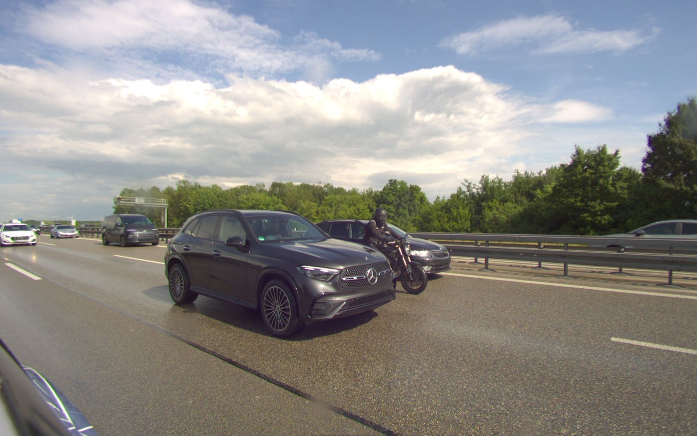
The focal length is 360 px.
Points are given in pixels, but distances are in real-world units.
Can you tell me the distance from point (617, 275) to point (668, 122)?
1177 inches

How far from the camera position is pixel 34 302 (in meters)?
6.83

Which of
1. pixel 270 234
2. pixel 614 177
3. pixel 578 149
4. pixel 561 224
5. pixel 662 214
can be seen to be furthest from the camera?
pixel 561 224

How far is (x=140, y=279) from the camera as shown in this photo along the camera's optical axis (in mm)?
9355

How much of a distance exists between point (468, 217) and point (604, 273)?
4443 centimetres

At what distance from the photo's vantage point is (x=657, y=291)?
23.6 ft

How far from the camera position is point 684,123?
1114 inches

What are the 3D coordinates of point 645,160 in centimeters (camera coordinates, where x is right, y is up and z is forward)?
(2607, 475, 3118)

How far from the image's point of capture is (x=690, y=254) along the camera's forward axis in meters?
9.22

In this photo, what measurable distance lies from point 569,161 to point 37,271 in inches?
1448

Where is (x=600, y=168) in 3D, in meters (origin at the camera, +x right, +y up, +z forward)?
(20.22, 3.68, 28.40)

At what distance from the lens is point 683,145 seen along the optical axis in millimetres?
26673

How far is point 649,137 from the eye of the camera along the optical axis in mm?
31774

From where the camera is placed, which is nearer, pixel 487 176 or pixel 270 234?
pixel 270 234

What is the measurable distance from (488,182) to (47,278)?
54261 mm

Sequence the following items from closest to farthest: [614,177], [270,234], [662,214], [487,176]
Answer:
[270,234] < [662,214] < [614,177] < [487,176]

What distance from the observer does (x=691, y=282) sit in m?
8.37

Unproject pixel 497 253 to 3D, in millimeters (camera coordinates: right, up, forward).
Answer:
(4296, -996, 10057)

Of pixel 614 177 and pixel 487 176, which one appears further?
pixel 487 176

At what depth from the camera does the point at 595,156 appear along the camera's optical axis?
31201 millimetres

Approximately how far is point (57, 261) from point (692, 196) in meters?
37.6

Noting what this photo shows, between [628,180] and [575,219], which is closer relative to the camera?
[628,180]

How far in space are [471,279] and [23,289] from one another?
10333mm
